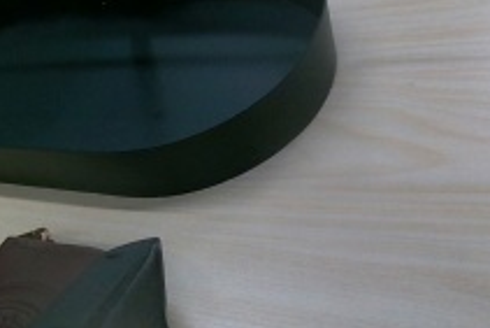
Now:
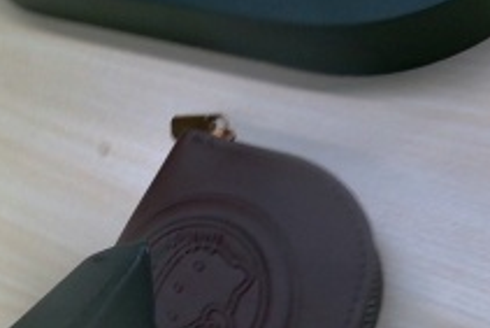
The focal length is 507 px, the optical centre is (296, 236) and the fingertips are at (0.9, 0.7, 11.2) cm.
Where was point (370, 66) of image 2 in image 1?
[174, 185]
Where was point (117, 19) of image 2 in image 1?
out of view
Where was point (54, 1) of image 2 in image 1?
out of view
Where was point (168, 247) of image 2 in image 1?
out of view
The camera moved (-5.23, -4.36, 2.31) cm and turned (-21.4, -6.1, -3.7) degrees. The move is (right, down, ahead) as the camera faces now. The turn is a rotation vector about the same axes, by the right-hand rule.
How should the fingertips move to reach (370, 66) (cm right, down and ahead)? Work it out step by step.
Match in image 1: (174, 185)
Lens distortion: small
With the camera's turn undone = (174, 185) rotated by (21.4, 6.1, 3.7) degrees = (230, -28)
Shift in x = 230 - 370 = -140 px
Pixels from centre = 230 - 296 = -66 px
Depth = (focal length × move right - pixels from centre × move ahead) / shift = (507 × (-5.23) - (-66) × 2.31) / (-140) = (-2651.61 - (-152.46)) / (-140) = -2499.15 / (-140) = 17.9 cm
Right of the camera = (x - centre x) × depth / focal length = (370 - 296) × 17.9 / 507 = 2.6 cm
Down from the camera = (y - centre y) × depth / focal length = (66 - 236) × 17.9 / 507 = -6.0 cm
Offset = (right, down, depth) - fingertips = (2.6, -6.0, 17.9) - (0.9, 0.7, 11.2) = (1.7, -6.7, 6.7) cm
Between the fingers? no
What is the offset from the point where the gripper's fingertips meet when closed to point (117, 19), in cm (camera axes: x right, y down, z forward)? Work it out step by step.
Match in image 1: out of view, so can't triangulate
Estimated depth ≈ 20.8 cm
Right of the camera = (x - centre x) × depth / focal length = (117 - 296) × 20.8 / 507 = -7.3 cm
Down from the camera = (y - centre y) × depth / focal length = (19 - 236) × 20.8 / 507 = -8.9 cm
Offset = (right, down, depth) - fingertips = (-7.3, -8.9, 20.8) - (0.9, 0.7, 11.2) = (-8.2, -9.6, 9.6) cm
Between the fingers? no
